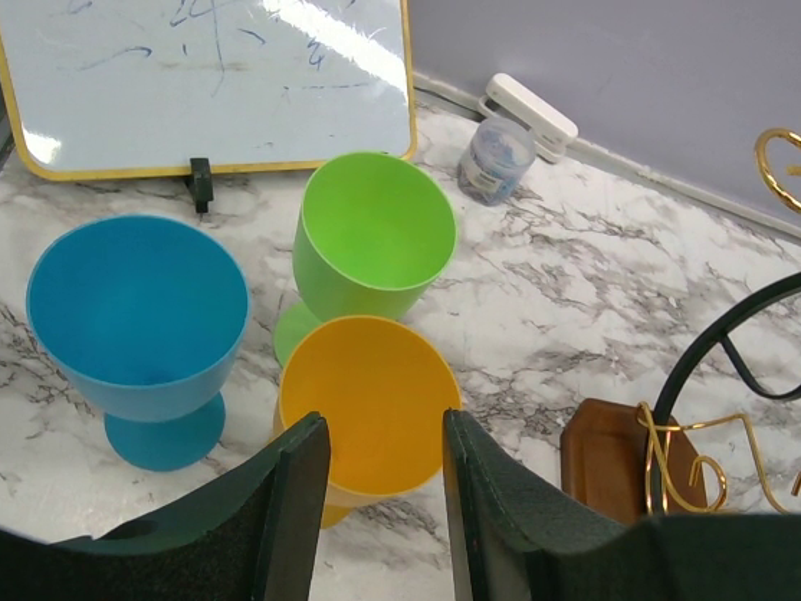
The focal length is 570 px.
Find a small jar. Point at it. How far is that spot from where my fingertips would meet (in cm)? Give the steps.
Where the fingertips would meet: at (384, 422), depth ≈ 14.9 cm
Small jar: at (498, 157), depth ≈ 49.7 cm
Ahead = object depth − fingertip depth = 49.7 − 14.9 = 34.8 cm
Right of the fingertips ≈ 8.3 cm
Down from the fingertips ≈ -19.1 cm
Straight-line distance = √(ahead² + right² + down²) = √(34.8² + 8.3² + (-19.1)²) = 40.6 cm
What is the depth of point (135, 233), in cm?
25.0
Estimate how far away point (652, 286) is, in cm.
57.1
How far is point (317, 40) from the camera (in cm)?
44.0
